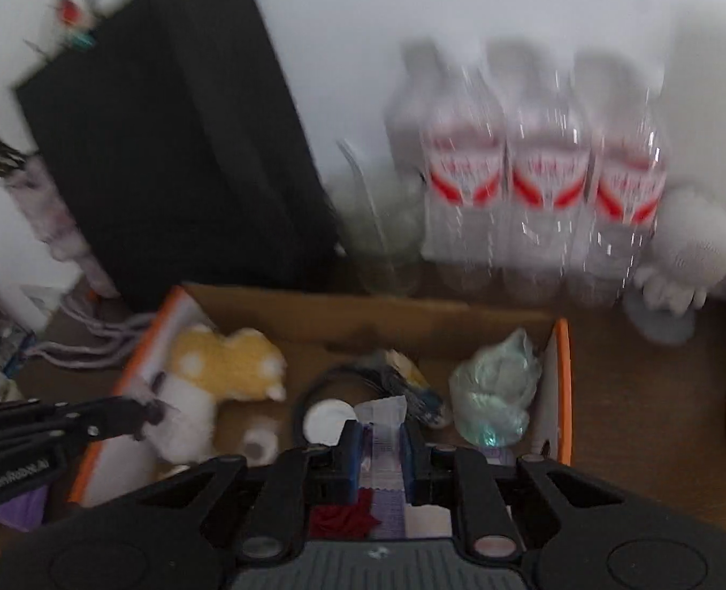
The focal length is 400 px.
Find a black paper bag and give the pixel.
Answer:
[175, 153]

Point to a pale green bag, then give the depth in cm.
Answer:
[496,388], 24.4 cm

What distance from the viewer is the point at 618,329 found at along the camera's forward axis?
310 millimetres

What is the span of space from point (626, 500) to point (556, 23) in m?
0.289

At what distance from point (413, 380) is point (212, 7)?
0.301 metres

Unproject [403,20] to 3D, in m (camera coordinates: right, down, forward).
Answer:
(0.026, -0.204, 0.243)

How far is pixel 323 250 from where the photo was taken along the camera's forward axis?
0.399 metres

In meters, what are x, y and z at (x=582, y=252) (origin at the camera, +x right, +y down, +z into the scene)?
(0.186, -0.039, 0.303)

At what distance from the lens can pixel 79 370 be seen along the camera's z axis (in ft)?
1.342

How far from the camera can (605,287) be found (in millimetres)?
319

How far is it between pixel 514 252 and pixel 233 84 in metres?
0.258

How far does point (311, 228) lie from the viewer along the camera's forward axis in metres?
0.372

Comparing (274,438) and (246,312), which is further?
(246,312)

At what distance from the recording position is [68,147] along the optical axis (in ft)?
0.905

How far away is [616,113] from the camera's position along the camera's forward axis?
22.3 centimetres

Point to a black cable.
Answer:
[336,378]

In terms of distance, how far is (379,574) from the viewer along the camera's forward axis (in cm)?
4.6

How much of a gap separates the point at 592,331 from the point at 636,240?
94mm

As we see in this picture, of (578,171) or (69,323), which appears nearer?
(578,171)
